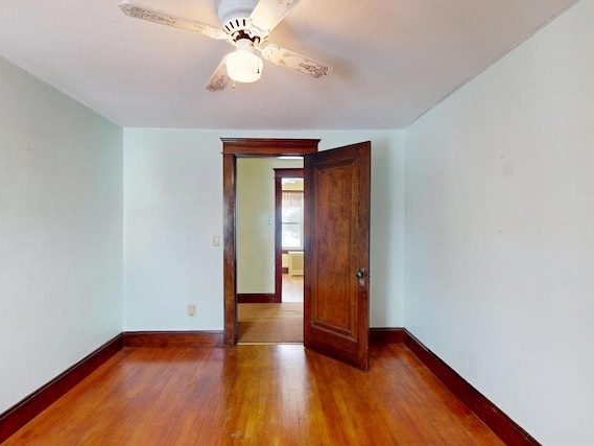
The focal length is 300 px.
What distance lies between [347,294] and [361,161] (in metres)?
1.23

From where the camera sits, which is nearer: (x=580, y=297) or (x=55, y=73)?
(x=580, y=297)

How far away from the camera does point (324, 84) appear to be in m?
2.14

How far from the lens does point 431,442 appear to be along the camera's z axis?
184 centimetres

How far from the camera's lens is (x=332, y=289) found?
9.82 feet

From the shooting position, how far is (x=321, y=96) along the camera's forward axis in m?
2.36

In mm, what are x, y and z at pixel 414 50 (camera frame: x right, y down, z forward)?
(669, -981, 1753)

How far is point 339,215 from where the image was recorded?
292 centimetres

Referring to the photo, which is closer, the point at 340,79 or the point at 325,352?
the point at 340,79

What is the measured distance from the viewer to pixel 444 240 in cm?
253

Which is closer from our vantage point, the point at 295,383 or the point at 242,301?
the point at 295,383

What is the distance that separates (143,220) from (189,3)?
2343 mm

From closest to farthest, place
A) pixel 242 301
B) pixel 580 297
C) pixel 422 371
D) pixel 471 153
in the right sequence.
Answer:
pixel 580 297 < pixel 471 153 < pixel 422 371 < pixel 242 301

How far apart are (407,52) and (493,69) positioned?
0.60m

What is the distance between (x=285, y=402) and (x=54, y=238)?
6.85ft

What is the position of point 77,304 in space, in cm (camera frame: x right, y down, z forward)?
(-181, 67, 243)

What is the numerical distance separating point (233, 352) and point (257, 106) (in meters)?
2.37

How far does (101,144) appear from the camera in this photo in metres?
2.76

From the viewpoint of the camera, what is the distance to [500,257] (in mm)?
1889

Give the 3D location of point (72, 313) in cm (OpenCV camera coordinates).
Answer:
(-181, 73, 237)

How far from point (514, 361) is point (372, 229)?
1.75 meters

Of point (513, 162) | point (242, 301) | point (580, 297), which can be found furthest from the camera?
point (242, 301)

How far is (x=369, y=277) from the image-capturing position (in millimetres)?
2686
